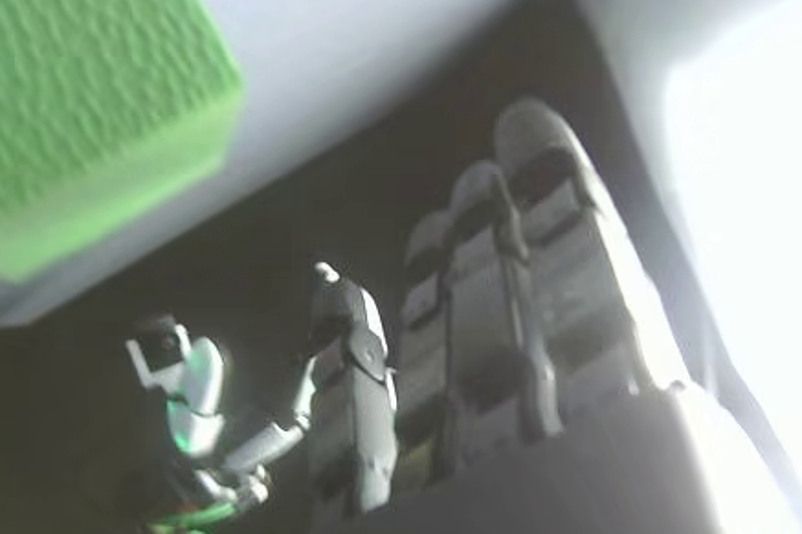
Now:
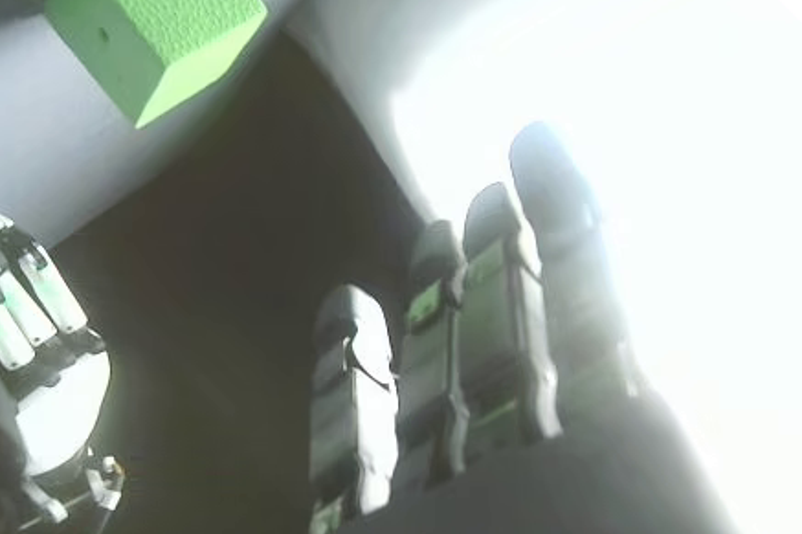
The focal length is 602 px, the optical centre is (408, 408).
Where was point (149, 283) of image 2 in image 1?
[347, 239]
